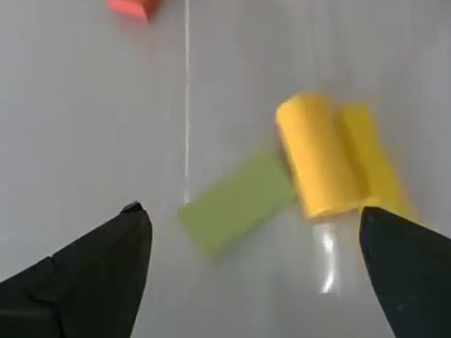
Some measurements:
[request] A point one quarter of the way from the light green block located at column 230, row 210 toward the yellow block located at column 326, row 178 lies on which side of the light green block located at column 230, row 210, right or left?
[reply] Right.
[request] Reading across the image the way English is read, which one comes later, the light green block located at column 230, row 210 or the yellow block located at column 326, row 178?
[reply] The yellow block.
